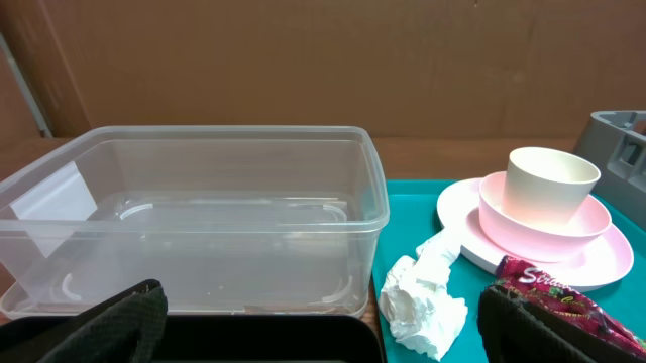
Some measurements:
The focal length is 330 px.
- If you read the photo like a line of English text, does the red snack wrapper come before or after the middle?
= after
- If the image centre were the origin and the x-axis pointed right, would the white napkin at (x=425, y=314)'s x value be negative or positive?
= positive
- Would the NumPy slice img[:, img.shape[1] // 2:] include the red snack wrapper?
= yes
